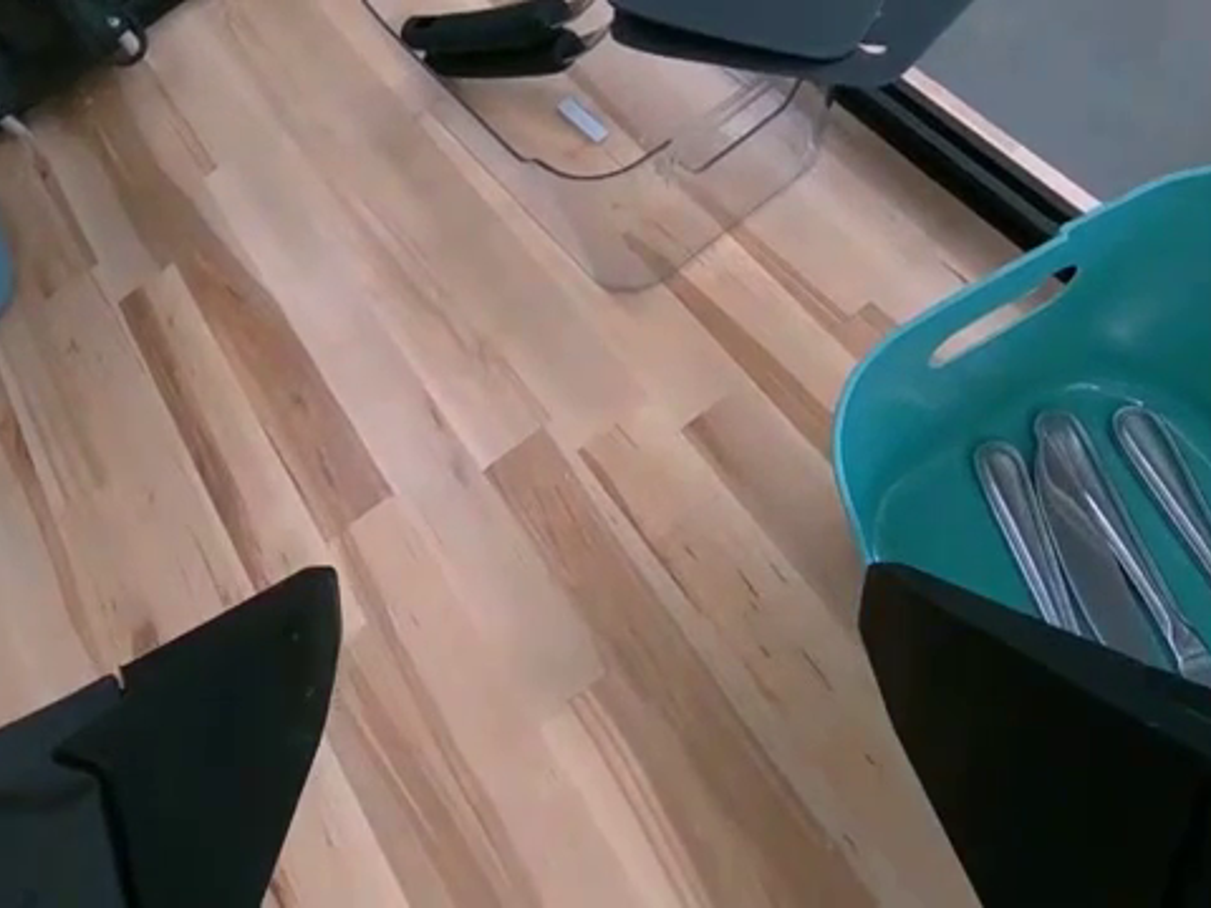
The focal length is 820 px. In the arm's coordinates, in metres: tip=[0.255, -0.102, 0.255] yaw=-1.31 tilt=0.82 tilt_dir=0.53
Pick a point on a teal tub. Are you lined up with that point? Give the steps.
Teal tub: at (1181, 326)
Where the gripper would land if lowered straight down: (736, 746)
Offset right in the picture ≈ 0.187 m
Offset up in the picture ≈ 0.148 m
Picture right, in the arm's axes = (cos(yaw), sin(yaw)) = (cos(-1.31), sin(-1.31)) = (0.258, -0.966)
Picture up, in the arm's axes = (-sin(yaw), cos(yaw)) = (0.966, 0.258)
Move = offset right × picture right + offset up × picture up = 0.187 × (0.258, -0.966) + 0.148 × (0.966, 0.258) = (0.191, -0.142) m
Target = tip + move = (0.255, -0.102) + (0.191, -0.142) = (0.446, -0.244) m
Length of the move = √(0.191² + (-0.142)²) = 0.238 m
Lined up (within 0.02 m)? 0.238 ≥ 0.02, so no
